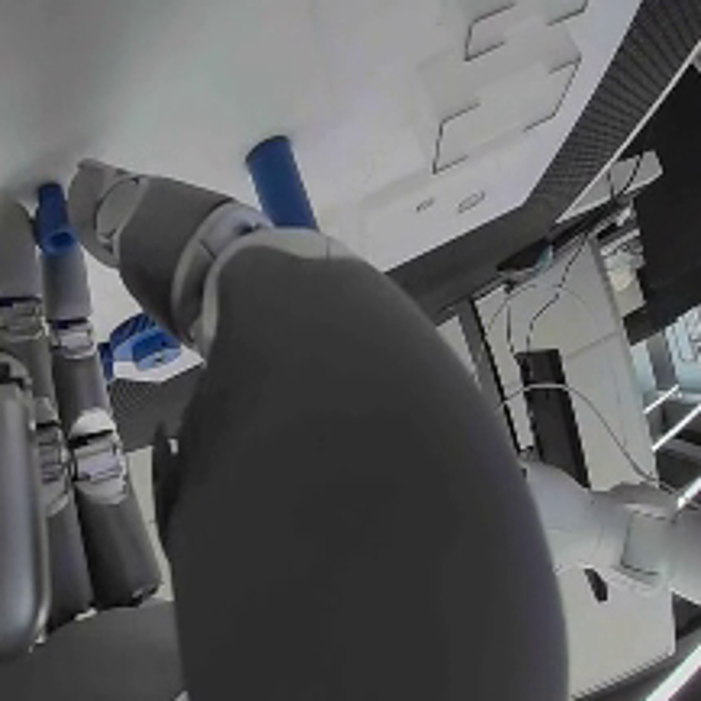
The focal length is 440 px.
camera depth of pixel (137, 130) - 11.7 centimetres
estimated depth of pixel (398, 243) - 34.0 centimetres
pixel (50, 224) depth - 10.2 centimetres
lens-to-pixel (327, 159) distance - 18.8 centimetres
